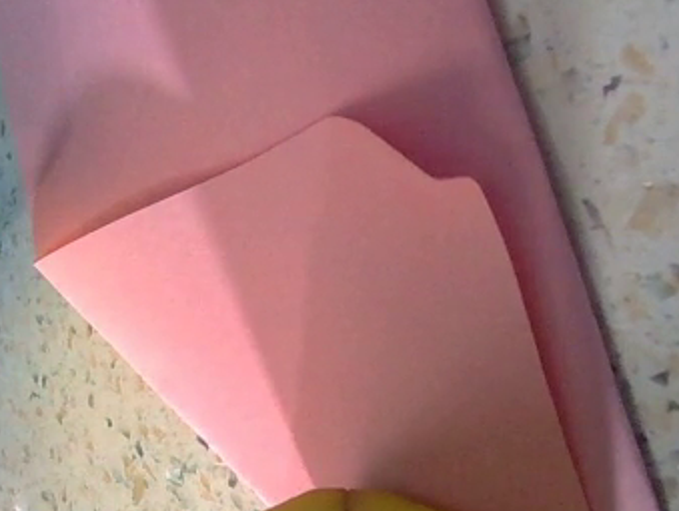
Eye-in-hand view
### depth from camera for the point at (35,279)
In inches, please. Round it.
about 6 inches

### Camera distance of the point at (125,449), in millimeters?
about 138 millimeters

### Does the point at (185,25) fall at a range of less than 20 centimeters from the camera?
yep

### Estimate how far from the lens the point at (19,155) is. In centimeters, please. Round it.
about 16 centimeters

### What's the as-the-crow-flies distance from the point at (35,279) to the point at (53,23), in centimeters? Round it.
about 5 centimeters

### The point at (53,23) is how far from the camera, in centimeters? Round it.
about 14 centimeters

